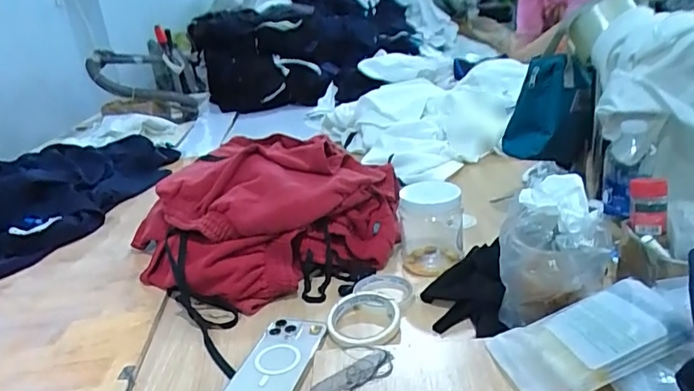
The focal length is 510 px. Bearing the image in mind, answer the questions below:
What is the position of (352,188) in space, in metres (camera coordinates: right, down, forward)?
(0.009, -0.012, 0.830)

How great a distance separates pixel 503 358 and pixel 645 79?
17.60 inches

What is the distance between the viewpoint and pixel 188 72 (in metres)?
2.44

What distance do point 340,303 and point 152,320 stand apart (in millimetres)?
271

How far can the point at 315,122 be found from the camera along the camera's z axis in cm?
165.0

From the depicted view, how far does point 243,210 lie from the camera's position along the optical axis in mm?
766

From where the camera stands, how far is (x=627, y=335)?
1.545ft

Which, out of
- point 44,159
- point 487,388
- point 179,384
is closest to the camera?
point 487,388

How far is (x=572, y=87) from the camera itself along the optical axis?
831 mm

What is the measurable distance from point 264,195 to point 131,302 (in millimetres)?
255

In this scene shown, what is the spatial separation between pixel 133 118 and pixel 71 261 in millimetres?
861

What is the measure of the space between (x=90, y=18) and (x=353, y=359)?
8.298 ft

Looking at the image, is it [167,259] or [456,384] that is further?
[167,259]

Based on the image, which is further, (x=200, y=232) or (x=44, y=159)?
(x=44, y=159)

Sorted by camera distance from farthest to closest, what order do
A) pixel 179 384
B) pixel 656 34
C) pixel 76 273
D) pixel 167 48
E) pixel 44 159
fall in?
pixel 167 48, pixel 44 159, pixel 76 273, pixel 656 34, pixel 179 384

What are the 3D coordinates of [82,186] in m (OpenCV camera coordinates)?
(-0.560, -0.019, 1.083)

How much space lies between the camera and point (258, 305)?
730 millimetres

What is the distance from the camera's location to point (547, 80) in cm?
80.6

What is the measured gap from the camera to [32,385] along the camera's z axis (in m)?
0.62

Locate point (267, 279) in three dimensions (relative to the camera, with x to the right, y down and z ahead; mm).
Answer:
(-115, 121, 739)

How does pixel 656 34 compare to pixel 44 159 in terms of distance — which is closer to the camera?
pixel 656 34

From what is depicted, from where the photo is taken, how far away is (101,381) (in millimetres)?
607

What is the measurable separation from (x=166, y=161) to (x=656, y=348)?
114.1 centimetres
